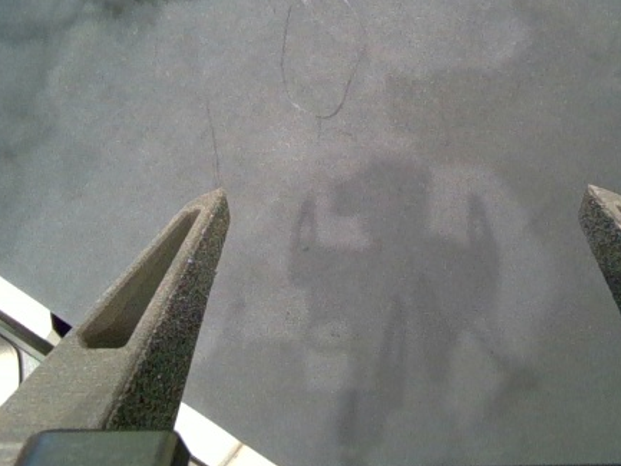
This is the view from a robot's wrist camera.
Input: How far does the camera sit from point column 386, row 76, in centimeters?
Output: 27.5 cm
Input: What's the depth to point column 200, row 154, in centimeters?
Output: 30.3 cm
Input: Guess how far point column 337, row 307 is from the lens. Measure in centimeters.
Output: 30.2 cm
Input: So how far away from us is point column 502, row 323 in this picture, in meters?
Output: 0.283 m
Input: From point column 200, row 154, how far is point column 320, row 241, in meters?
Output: 0.094 m
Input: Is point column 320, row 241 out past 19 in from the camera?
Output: no
